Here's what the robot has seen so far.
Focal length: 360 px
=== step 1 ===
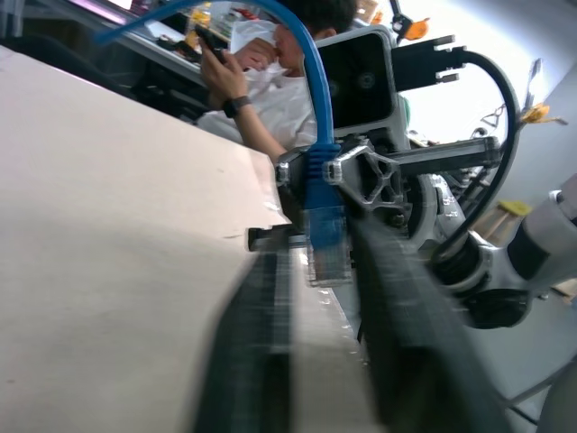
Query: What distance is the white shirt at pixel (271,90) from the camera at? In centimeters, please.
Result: 94.0 centimetres.
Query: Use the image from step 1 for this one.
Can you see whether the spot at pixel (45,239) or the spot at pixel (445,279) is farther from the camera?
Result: The spot at pixel (445,279).
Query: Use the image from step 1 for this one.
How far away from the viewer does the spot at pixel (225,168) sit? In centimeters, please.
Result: 49.9 centimetres.
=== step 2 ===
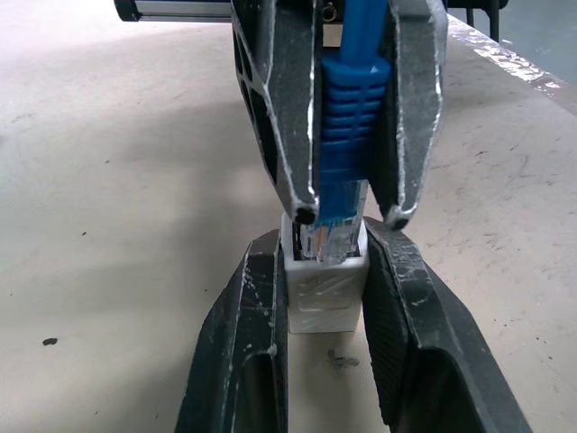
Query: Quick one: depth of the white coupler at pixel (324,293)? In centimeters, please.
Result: 8.6 centimetres.
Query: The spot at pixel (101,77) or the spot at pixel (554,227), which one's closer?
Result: The spot at pixel (554,227).
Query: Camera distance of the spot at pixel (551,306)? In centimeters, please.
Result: 10.0 centimetres.
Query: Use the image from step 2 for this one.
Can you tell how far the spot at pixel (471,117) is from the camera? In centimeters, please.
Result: 16.5 centimetres.
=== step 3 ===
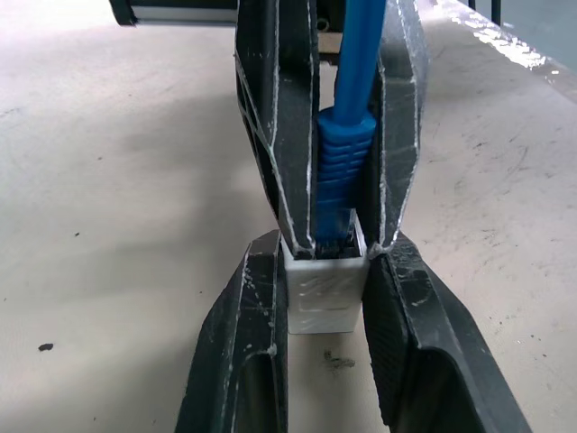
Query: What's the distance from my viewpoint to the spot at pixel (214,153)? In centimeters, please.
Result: 14.8 centimetres.
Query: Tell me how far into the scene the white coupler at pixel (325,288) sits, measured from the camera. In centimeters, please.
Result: 8.3 centimetres.
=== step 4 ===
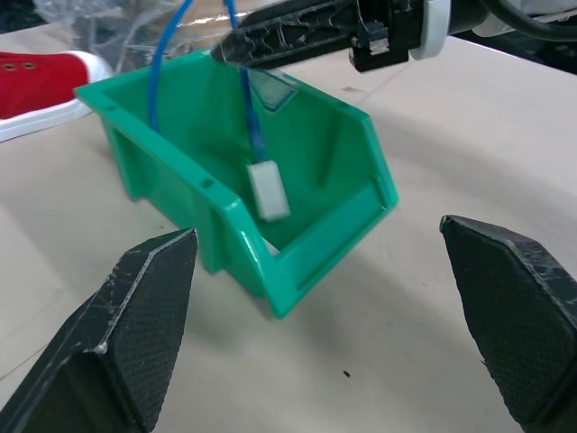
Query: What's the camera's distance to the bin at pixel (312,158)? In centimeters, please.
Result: 24.6 centimetres.
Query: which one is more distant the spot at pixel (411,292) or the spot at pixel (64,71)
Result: The spot at pixel (64,71).
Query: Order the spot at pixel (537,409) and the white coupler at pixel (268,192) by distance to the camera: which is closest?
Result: The spot at pixel (537,409).
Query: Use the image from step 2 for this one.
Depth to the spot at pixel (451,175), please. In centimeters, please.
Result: 13.9 centimetres.
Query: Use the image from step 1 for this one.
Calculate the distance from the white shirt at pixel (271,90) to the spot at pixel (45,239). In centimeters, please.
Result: 79.8 centimetres.
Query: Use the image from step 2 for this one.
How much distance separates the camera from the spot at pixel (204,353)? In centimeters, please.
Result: 6.1 centimetres.
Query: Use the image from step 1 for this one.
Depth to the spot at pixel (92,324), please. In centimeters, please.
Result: 20.2 centimetres.
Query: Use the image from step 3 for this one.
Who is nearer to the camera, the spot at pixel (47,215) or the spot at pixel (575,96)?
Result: The spot at pixel (47,215).
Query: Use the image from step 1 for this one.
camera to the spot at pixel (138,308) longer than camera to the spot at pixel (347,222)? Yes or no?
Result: Yes.
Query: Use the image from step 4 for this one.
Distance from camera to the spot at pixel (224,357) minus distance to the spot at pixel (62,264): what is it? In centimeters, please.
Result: -3.7 centimetres.
